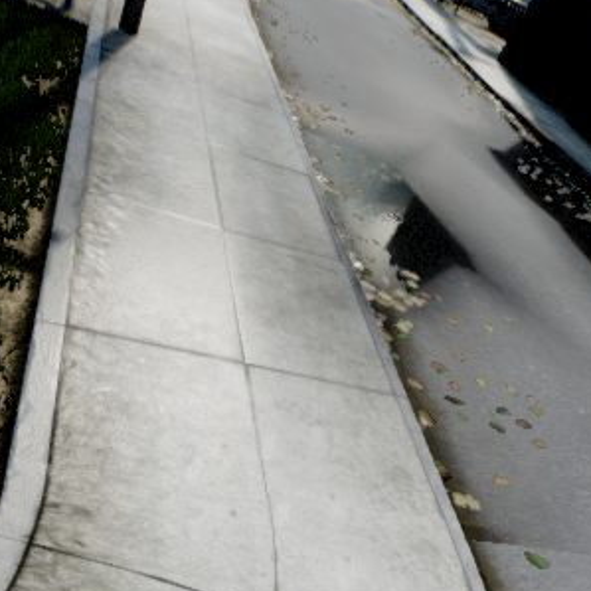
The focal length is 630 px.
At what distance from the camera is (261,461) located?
4.00 m

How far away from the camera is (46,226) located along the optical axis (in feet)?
17.3

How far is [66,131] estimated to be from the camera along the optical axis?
6429 mm

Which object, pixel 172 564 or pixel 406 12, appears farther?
pixel 406 12

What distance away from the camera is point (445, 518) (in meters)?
4.34

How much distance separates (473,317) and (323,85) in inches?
259

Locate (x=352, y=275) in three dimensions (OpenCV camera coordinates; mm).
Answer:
(559, -169, 6550)

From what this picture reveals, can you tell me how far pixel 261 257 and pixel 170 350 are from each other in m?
1.84

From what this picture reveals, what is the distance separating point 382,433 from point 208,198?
10.1 ft

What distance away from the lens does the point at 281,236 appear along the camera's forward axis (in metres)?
6.56

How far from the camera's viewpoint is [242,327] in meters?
5.05

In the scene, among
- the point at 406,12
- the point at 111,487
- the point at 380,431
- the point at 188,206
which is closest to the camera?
the point at 111,487

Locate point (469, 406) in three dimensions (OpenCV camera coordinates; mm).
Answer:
(1600, 1056, 5972)

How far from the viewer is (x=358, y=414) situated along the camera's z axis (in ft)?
15.8

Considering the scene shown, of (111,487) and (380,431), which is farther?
(380,431)

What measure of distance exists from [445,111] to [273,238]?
32.1ft

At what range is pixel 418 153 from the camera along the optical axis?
11.6 metres

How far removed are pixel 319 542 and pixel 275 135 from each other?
618 centimetres

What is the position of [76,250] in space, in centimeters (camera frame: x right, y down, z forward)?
(-173, -34, 490)

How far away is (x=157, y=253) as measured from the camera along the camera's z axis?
5.34 metres

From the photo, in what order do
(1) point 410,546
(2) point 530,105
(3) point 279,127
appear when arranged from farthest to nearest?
(2) point 530,105 > (3) point 279,127 > (1) point 410,546

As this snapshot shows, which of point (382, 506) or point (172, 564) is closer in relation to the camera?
point (172, 564)

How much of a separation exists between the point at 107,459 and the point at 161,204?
10.2 feet
